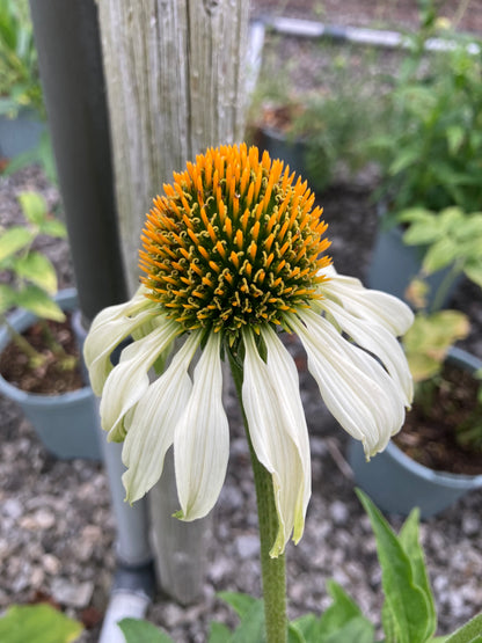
Set the gripper width for the drooping white petal at [277, 432]: how wide is it? Answer: The real width of the drooping white petal at [277, 432] is roughly 1.1 centimetres.
Jaw opening for the white coneflower at [241, 312]? Answer: The real-world width of the white coneflower at [241, 312] is close to 6.8 centimetres.
Please estimate how far the white coneflower at [241, 312] lies from the drooping white petal at [277, 432]. Answer: The Euclidean distance from the white coneflower at [241, 312] to the drooping white petal at [277, 432] measures 2.8 centimetres.
